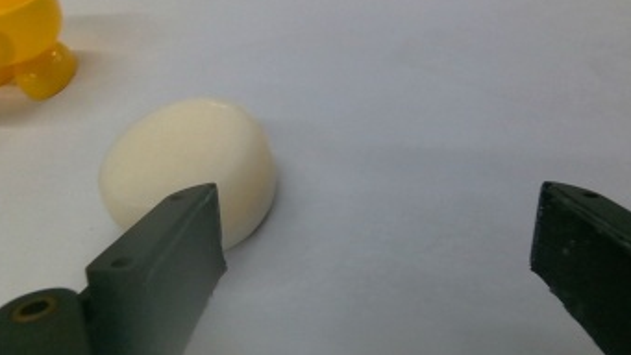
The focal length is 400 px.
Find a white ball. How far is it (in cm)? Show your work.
Position in the image: (197, 145)
Edges: (110, 152), (275, 186)
Size in the image = √((275 − 110)² + (186 − 152)²) = 168 px
True size ≈ 6.7 cm
Depth = focal length × true size / size in the image = 400 × 6.7 / 168 = 16.0 cm
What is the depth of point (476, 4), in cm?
24.8
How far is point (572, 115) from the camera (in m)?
0.184
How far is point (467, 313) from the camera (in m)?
0.139
